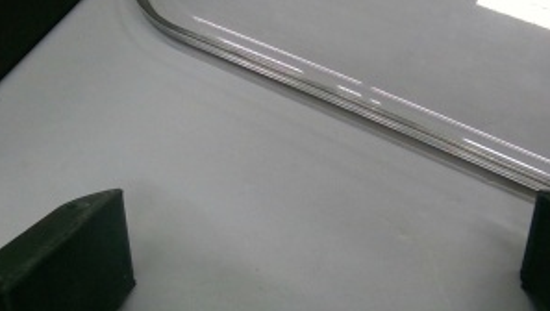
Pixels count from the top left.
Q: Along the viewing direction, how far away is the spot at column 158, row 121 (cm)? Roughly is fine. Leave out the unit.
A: 16
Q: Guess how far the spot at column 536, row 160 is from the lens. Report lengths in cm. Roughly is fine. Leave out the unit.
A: 14
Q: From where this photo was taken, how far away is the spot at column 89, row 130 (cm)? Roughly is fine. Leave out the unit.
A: 16
